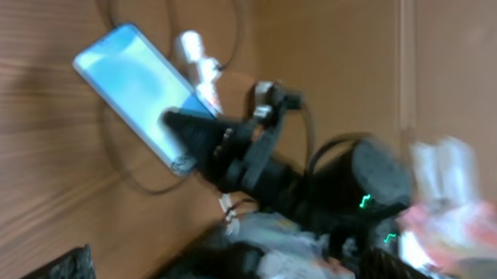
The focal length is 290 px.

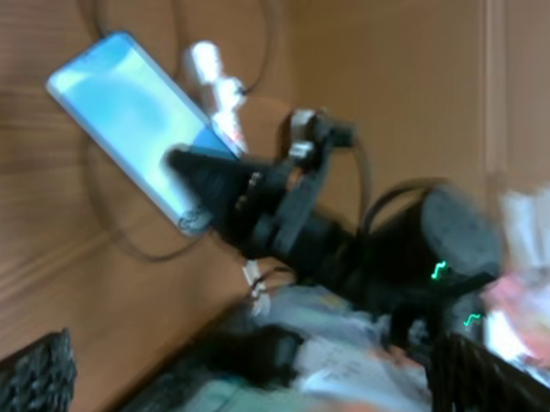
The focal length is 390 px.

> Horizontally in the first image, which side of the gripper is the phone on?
Left
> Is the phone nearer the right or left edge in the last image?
Left
